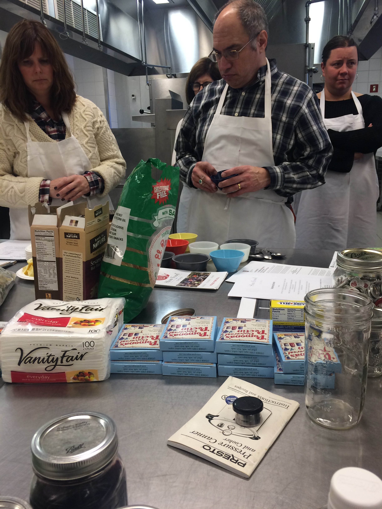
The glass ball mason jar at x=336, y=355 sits 76.5 cm from the camera.
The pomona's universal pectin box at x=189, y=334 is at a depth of 85.2 cm.
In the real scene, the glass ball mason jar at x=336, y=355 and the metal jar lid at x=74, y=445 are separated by 39.4 cm, point to point.
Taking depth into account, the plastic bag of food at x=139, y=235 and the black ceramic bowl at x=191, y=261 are 38.5 cm apart.
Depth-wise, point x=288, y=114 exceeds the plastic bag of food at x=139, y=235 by 68.3 cm.
